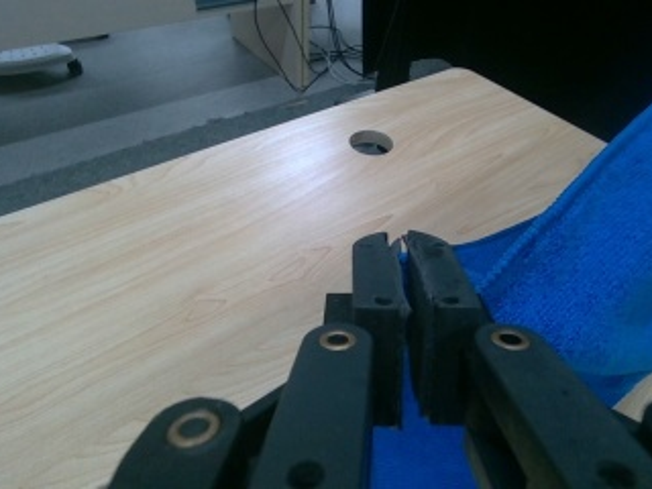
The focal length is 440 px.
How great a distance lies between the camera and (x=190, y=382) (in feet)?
0.968

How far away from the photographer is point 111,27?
4.210ft

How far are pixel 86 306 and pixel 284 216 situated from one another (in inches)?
6.74

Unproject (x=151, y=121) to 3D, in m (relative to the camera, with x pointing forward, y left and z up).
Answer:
(1.538, 0.593, 0.422)

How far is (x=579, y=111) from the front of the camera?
121.9cm

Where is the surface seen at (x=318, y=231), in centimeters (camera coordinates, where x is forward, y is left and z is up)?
(39.5, 0.6, 1.2)

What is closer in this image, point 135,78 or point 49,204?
point 49,204

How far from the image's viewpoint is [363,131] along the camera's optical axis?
0.510 meters

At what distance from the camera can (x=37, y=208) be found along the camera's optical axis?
40.1cm

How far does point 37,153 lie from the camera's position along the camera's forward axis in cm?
139.9

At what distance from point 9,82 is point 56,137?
43.7cm

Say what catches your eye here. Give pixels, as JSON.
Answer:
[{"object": "cloth", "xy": [634, 245]}]

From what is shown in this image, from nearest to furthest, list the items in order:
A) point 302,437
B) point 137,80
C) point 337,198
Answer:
point 302,437 → point 337,198 → point 137,80

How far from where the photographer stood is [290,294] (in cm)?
34.7

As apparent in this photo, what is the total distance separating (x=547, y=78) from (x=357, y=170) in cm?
111.5

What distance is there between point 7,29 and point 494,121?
1.254 metres

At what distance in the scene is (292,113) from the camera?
162.1 cm
